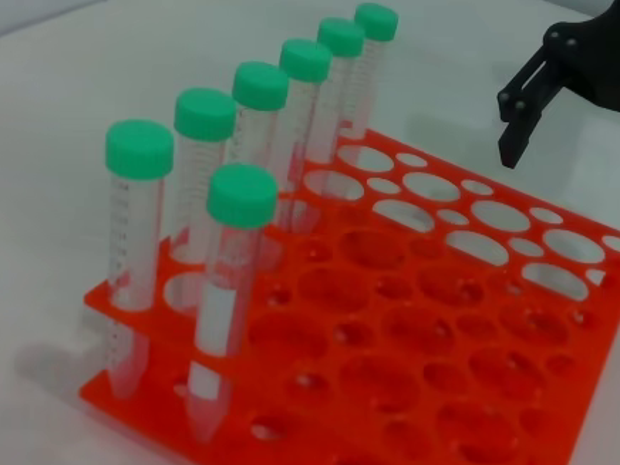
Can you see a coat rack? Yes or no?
No.
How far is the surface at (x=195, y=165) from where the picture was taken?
308 millimeters.
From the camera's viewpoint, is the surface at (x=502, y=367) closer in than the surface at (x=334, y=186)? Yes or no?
Yes.
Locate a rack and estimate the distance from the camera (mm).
(x=560, y=428), 303 millimeters
